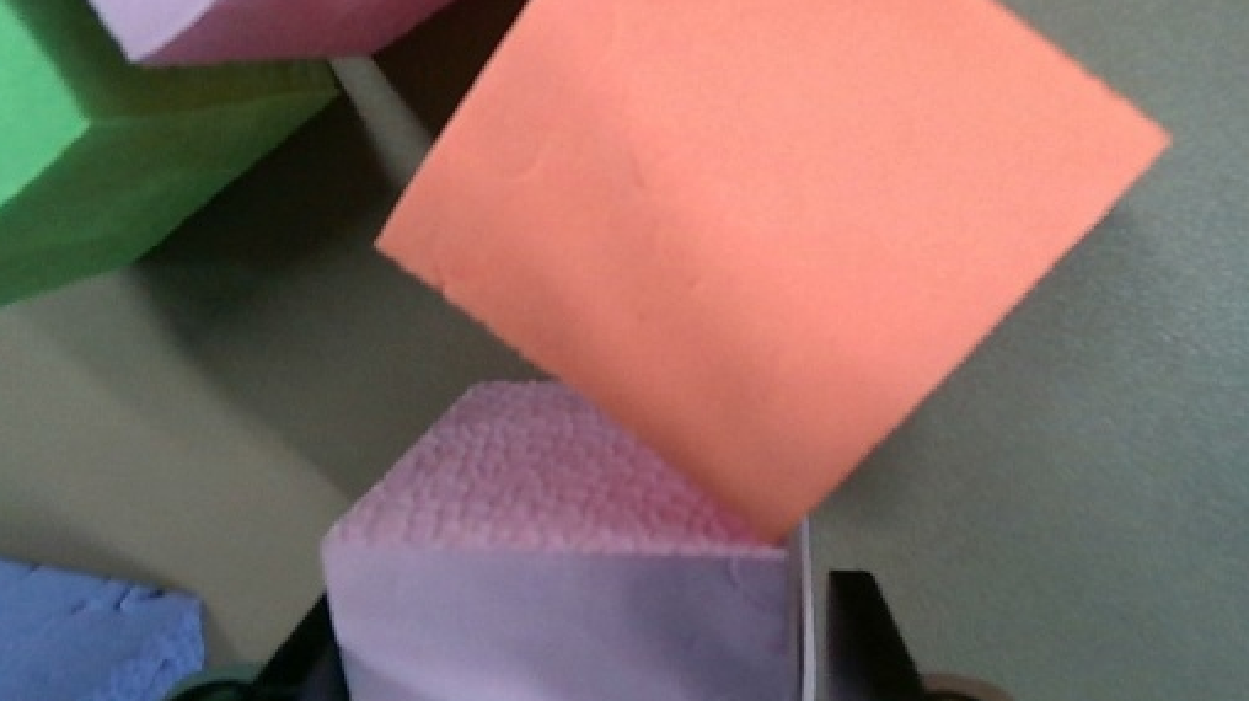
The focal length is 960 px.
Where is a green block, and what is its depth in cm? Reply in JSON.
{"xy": [40, 161], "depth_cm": 11.3}
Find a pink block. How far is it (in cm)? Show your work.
Pixel: (571, 635)
Edge pixels: (335, 618), (805, 618)
Size in pixels = 805 - 335 = 470 px
Actual size ≈ 6.0 cm
Depth = focal length · actual size / size in pixels = 960 · 6.0 / 470 = 12.3 cm
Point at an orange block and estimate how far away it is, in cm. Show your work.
Pixel: (763, 166)
Edge pixels: (532, 1), (974, 346)
Size in pixels = √((974 - 532)² + (346 - 1)²) = 561 px
Actual size ≈ 5.8 cm
Depth = focal length · actual size / size in pixels = 960 · 5.8 / 561 = 9.9 cm
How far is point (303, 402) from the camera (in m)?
0.185
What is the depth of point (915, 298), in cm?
9.9
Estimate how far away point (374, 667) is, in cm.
12.3
